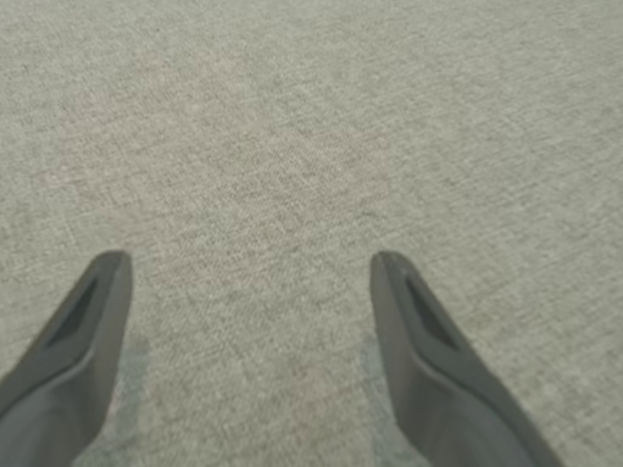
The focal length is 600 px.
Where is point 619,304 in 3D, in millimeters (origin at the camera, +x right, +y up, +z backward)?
(64, -15, -133)

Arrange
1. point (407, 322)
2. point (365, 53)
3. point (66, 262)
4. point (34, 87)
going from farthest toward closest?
point (365, 53) > point (34, 87) > point (66, 262) > point (407, 322)

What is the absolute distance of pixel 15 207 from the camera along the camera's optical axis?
13.4 cm

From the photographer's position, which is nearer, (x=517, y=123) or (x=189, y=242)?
(x=189, y=242)

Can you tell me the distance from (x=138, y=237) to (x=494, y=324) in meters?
0.078

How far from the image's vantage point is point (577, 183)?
16.1 centimetres

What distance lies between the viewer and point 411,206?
14.7 centimetres

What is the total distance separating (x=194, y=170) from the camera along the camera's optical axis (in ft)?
0.492

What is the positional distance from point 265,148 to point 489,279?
0.065 m

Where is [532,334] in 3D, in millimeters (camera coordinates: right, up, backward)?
(43, -20, -124)

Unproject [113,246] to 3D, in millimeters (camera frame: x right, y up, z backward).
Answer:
(-44, -3, -127)

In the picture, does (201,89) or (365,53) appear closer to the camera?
(201,89)

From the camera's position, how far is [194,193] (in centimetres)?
14.3

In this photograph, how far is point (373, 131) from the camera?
0.556ft

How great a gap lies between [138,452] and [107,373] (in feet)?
0.066

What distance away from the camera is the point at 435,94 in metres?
0.188

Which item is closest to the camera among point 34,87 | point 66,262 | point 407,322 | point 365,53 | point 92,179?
point 407,322

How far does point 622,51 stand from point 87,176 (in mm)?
190

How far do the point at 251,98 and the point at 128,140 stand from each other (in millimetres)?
41

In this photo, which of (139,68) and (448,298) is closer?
(448,298)

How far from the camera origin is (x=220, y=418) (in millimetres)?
102

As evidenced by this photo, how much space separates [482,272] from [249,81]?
0.094m

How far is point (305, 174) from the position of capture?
15.3 centimetres
